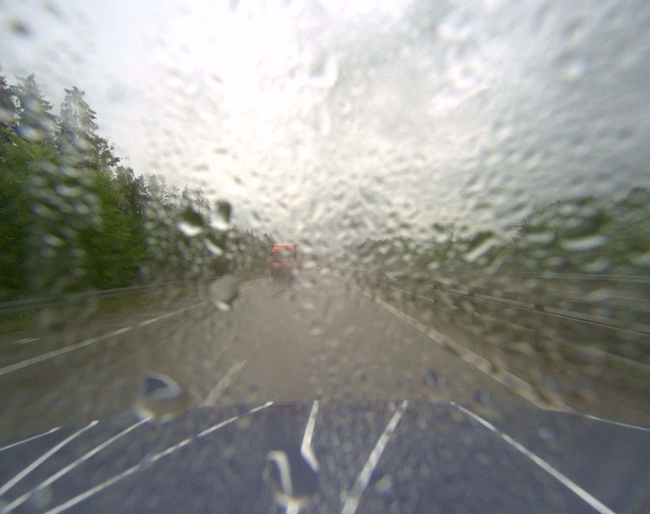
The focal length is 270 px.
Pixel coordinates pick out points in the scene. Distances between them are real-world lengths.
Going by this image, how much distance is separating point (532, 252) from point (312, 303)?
1031 inches

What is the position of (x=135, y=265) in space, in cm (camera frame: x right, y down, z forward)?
(-1121, 52, 1530)

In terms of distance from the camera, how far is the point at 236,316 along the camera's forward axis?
8474 mm

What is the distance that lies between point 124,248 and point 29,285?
610cm

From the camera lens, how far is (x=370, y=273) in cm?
1916

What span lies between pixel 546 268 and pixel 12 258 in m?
32.3

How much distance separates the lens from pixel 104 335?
648 centimetres

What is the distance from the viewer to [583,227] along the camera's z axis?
2098 centimetres

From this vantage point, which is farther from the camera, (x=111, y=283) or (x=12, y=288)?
(x=111, y=283)

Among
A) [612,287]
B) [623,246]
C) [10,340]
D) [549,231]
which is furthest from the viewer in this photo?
[549,231]

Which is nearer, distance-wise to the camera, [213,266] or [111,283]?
[111,283]

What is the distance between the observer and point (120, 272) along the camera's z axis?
12.9 metres

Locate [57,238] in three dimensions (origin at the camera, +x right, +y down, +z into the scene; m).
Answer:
(-11.43, -0.78, 11.03)

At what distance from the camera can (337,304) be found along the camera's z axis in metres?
10.4

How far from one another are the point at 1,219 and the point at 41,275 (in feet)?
8.24

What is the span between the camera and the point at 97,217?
10.9 m

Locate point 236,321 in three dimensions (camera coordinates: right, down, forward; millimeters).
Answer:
(-2651, 1934, 7762)

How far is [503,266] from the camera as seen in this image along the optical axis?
28.4 metres

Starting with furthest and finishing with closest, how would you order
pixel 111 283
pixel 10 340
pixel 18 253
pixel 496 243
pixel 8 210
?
pixel 496 243 → pixel 111 283 → pixel 18 253 → pixel 8 210 → pixel 10 340

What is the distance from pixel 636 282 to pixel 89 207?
25649mm

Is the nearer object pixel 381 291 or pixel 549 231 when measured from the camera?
pixel 381 291

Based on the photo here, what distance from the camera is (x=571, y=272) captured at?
2088 centimetres

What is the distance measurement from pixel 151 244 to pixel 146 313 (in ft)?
30.4
